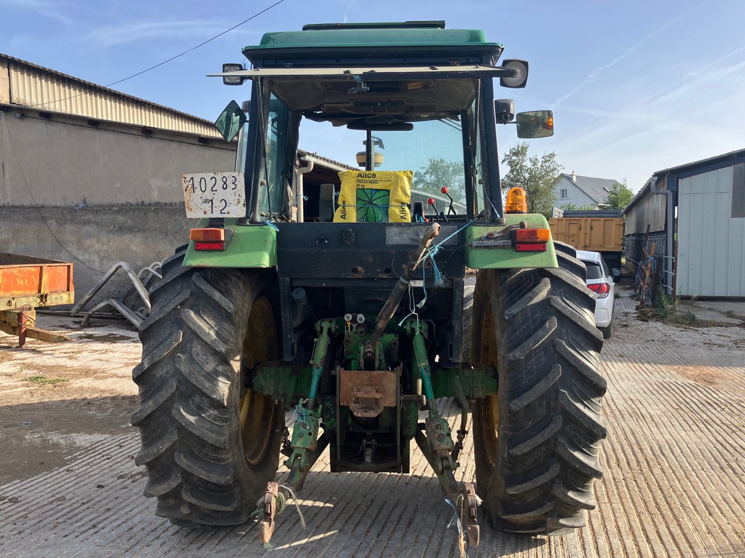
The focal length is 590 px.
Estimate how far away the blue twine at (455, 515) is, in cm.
272.4
